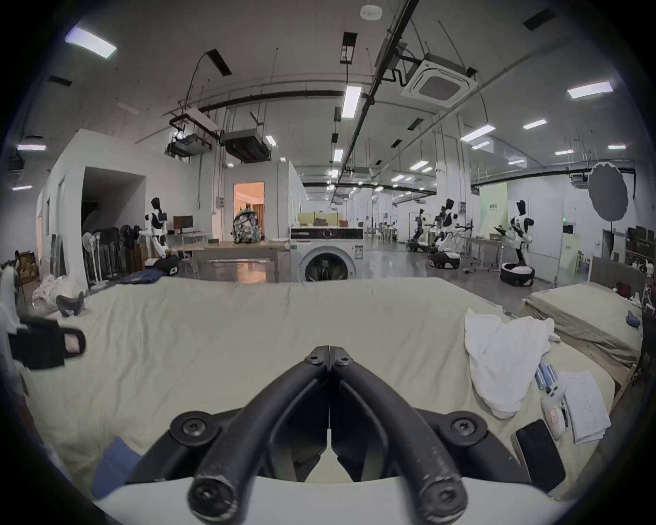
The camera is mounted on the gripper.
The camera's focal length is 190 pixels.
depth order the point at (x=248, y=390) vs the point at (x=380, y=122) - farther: the point at (x=380, y=122)
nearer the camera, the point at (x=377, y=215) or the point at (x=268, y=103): the point at (x=268, y=103)
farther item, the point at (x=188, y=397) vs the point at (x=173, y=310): the point at (x=173, y=310)
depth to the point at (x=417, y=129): 21 ft
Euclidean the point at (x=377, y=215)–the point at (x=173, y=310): 25 ft
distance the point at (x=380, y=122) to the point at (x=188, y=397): 29 ft
